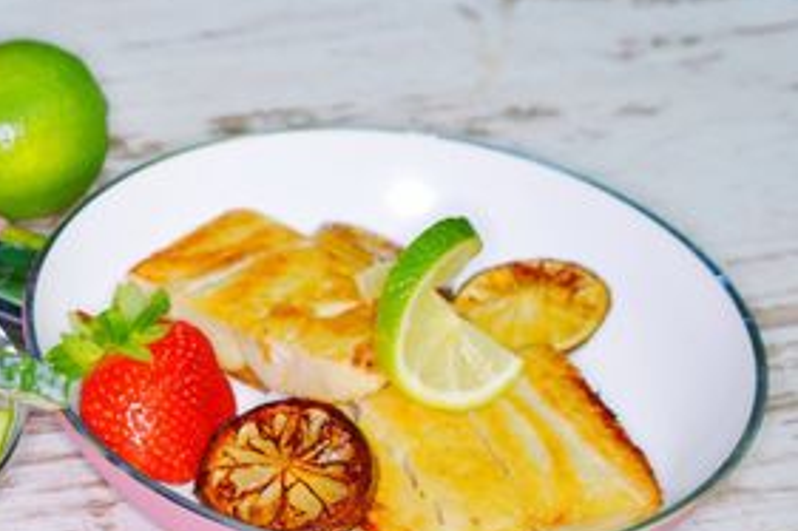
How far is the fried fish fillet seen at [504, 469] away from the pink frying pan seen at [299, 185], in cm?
Straight line: 15.3 centimetres.
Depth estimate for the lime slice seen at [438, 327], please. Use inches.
Roughly 27.3 inches from the viewpoint.
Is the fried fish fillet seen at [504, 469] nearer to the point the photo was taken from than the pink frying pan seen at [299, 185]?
yes
